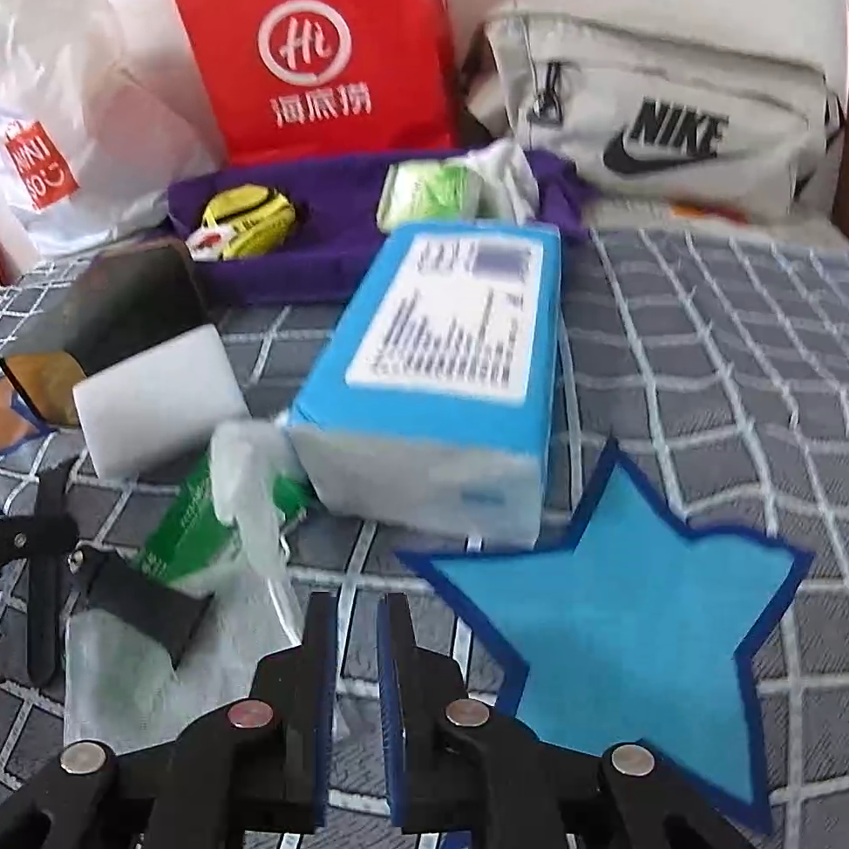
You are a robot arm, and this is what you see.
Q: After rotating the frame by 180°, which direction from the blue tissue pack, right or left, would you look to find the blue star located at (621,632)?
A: Left
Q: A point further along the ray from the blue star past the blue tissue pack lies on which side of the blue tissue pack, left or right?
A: Left
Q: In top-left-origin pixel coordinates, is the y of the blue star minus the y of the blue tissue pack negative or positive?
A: Positive
